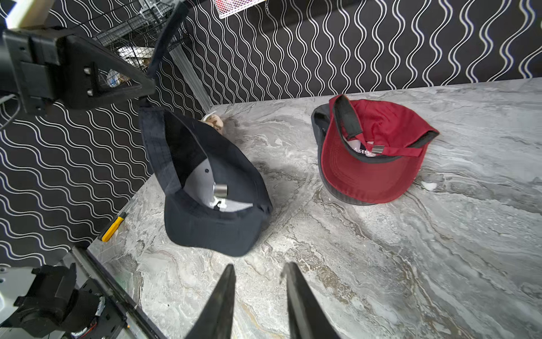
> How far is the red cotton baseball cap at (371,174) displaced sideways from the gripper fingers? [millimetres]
right: 214
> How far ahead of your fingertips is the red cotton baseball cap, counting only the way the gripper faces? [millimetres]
269
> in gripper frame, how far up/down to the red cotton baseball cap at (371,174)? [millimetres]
down: 95
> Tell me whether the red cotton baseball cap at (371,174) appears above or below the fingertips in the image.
above
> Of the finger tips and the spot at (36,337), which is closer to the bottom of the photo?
the spot at (36,337)
